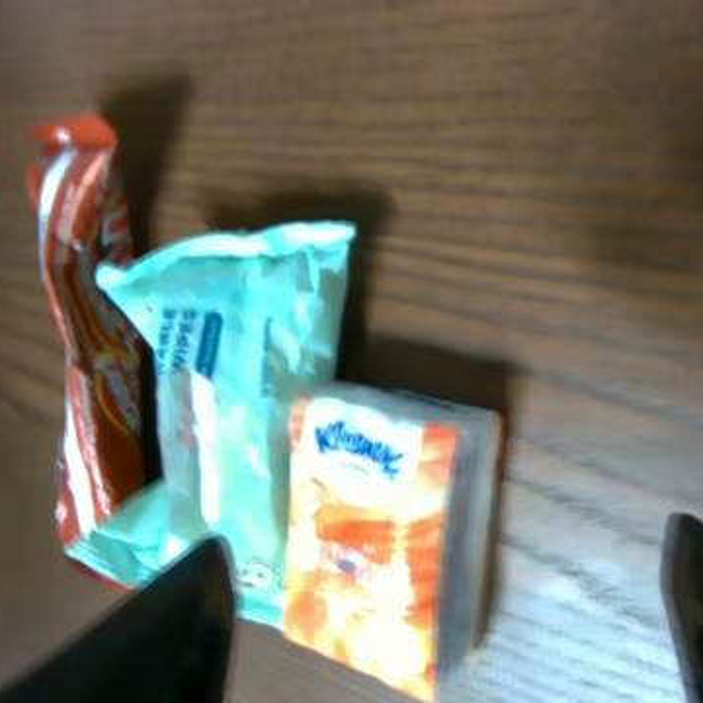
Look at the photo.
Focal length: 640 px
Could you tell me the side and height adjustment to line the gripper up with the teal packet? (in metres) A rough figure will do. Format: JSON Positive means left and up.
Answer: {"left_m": 0.06, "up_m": 0.01}
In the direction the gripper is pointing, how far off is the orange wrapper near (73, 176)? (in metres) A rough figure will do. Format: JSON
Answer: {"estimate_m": 0.13}
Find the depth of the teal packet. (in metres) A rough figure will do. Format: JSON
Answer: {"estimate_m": 0.17}
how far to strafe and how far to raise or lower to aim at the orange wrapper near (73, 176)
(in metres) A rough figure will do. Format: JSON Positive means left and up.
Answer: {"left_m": 0.12, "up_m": 0.04}
